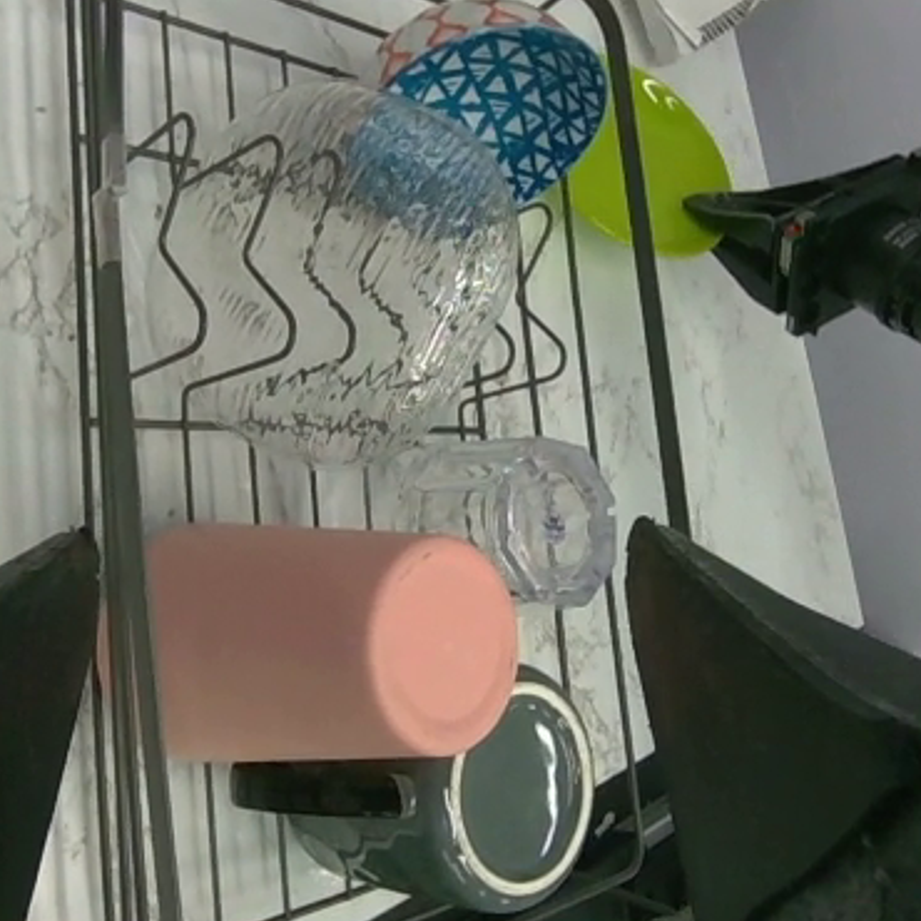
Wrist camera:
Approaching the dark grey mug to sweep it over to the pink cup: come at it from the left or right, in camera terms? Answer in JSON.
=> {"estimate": "right"}
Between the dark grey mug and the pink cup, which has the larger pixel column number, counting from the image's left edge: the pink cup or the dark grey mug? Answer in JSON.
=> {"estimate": "the dark grey mug"}
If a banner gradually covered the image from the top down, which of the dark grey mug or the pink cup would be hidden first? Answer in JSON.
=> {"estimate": "the pink cup"}
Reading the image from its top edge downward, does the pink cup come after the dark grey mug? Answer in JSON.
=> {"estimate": "no"}
